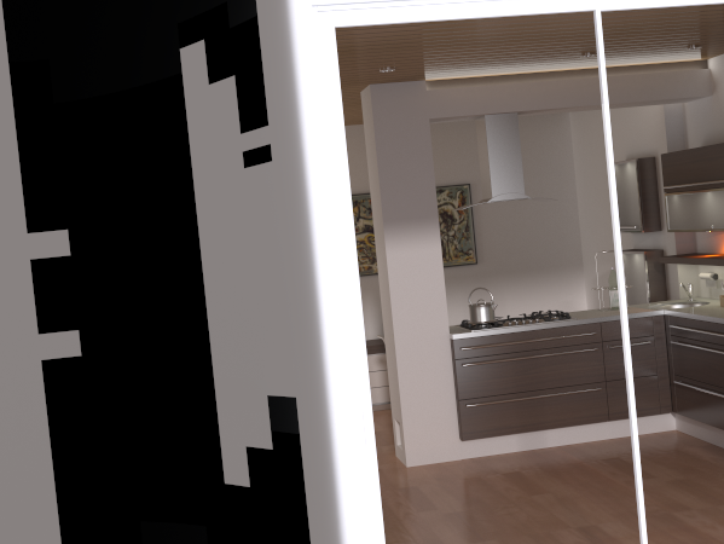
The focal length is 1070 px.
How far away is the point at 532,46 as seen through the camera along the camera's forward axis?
641 cm

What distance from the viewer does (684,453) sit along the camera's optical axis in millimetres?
7157

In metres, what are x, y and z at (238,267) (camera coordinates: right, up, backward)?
(-0.45, 0.02, -3.91)

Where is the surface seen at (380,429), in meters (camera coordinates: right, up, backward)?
(0.15, -1.33, -9.03)

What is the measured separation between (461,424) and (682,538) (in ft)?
7.69

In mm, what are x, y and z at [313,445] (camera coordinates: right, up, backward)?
(-179, -642, -3976)

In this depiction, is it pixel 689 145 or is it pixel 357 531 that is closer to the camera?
pixel 357 531

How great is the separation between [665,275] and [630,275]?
364mm

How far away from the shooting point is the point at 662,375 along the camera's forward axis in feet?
25.5

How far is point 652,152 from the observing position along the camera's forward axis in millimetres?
8627

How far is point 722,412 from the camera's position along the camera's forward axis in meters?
7.06

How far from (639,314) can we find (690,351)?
49 centimetres

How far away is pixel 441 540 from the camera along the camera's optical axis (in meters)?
5.78

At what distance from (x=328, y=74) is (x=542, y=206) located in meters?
7.04

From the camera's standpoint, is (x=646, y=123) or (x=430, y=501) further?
(x=646, y=123)

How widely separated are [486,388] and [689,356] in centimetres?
143

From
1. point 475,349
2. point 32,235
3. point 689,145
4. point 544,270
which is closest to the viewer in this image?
point 32,235

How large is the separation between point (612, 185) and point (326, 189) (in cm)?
113

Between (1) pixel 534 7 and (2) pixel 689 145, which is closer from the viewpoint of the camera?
(1) pixel 534 7

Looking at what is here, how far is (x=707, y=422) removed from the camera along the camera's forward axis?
7.28m

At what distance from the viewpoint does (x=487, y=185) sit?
7.78m

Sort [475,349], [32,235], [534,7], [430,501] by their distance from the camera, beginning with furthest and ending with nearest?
[475,349] → [430,501] → [534,7] → [32,235]

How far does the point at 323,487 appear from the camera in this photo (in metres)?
3.99
